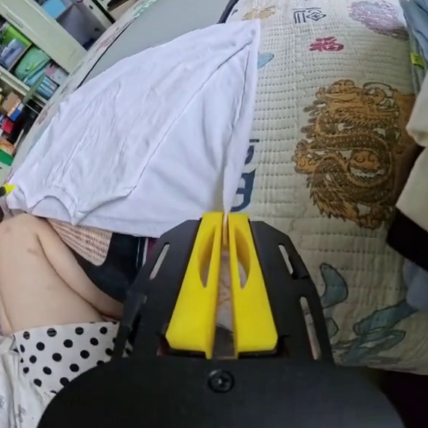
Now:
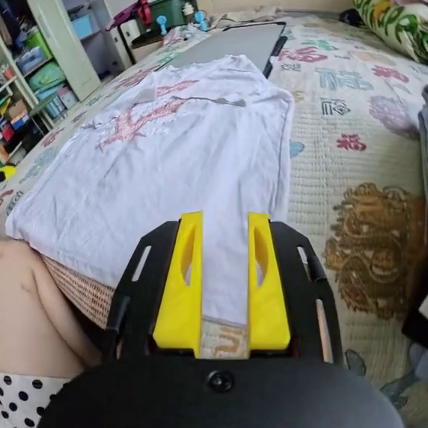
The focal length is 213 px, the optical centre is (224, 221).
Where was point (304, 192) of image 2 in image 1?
[272, 99]
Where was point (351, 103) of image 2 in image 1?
[327, 9]
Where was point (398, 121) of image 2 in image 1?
[383, 22]
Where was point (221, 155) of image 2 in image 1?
[185, 81]
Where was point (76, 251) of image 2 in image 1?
[69, 204]
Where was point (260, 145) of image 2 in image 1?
[224, 63]
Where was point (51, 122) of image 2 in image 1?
[45, 102]
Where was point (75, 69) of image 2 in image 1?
[57, 47]
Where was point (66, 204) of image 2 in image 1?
[59, 167]
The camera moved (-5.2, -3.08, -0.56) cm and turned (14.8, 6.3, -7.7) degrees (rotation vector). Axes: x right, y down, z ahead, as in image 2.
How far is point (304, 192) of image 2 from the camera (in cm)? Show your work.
Same point in image 1: (272, 99)
Lens distortion: too large to triangulate
Depth ~ 22.6 cm
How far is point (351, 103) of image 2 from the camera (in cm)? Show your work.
Same point in image 1: (327, 9)
Lens distortion: too large to triangulate
Depth ~ 30.0 cm
